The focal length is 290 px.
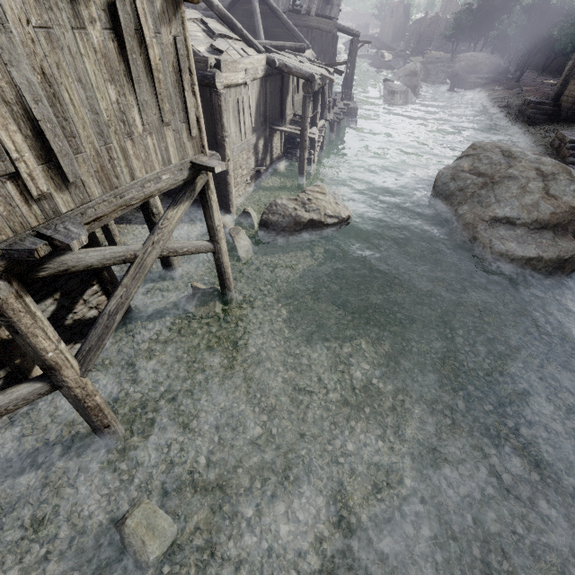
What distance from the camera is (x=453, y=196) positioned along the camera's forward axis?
14219mm

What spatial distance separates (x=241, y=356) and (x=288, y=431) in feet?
7.87

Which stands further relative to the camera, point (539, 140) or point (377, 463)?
point (539, 140)

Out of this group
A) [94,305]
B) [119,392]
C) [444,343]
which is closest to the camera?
[119,392]

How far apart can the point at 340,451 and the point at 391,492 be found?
1206 mm

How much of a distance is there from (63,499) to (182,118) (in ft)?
25.3

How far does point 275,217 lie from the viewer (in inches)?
456

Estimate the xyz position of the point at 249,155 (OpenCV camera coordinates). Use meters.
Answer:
(-1.84, -6.36, 13.88)

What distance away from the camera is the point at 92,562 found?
4855 mm

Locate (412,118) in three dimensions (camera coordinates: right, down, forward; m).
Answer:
(13.79, -18.64, 31.64)

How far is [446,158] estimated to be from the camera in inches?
862

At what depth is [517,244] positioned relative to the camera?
432 inches

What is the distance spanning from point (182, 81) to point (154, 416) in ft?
23.3

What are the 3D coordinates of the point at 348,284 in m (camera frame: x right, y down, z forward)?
(2.27, -0.12, 10.74)

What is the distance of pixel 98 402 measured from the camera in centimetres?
542

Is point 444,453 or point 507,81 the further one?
point 507,81

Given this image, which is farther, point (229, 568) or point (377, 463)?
point (377, 463)

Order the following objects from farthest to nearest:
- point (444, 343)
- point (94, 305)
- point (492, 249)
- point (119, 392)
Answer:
1. point (492, 249)
2. point (444, 343)
3. point (94, 305)
4. point (119, 392)

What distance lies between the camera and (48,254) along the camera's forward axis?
13.1 ft

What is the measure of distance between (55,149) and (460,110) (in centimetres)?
4257

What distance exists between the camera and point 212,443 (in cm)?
639

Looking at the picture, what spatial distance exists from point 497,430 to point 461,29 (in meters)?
72.1

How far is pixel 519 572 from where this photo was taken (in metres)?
5.07
